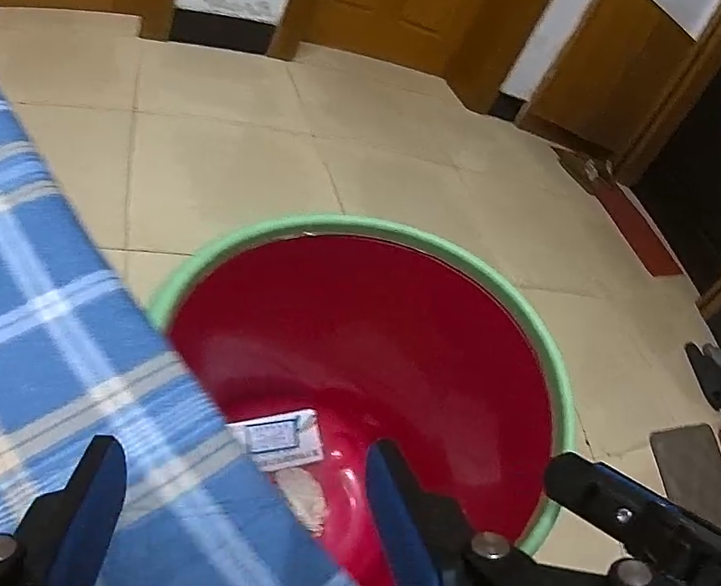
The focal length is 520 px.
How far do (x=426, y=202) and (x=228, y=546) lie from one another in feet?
4.387

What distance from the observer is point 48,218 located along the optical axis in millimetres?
199

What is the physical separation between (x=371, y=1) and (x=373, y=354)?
1.831 meters

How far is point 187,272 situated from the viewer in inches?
10.01

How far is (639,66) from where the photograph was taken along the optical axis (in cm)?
201.8

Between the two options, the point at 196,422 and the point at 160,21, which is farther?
the point at 160,21

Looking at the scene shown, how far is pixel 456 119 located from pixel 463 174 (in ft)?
1.390

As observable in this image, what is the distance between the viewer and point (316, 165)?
4.315 feet

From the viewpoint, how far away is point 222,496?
0.160 meters

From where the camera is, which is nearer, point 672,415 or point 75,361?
point 75,361

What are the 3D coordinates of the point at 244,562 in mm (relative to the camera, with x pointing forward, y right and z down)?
(149, -35, 88)

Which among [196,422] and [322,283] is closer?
[196,422]

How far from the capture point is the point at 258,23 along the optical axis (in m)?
1.535

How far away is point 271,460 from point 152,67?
4.352 ft

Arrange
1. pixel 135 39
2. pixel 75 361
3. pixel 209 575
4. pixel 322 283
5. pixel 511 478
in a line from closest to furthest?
pixel 209 575
pixel 75 361
pixel 511 478
pixel 322 283
pixel 135 39

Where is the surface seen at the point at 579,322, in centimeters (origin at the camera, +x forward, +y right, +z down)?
(139.7, 64.0, 7.8)

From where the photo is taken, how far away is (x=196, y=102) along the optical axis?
50.91 inches

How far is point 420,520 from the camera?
8.8 centimetres

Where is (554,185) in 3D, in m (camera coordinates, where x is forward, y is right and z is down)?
(1.962, 0.804, -0.431)

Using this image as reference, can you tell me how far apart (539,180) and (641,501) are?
193.6 centimetres

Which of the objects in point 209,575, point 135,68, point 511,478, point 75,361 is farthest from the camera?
point 135,68

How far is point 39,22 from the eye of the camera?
4.249 ft

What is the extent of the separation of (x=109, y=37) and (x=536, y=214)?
60.43 inches
